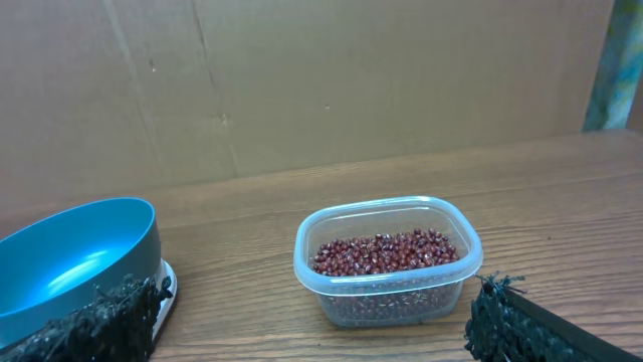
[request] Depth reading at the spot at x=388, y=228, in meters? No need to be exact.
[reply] 0.35 metres or so.
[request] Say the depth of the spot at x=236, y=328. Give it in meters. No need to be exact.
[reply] That's 0.31 metres.
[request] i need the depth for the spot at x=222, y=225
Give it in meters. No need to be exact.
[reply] Roughly 0.49 metres from the viewpoint.
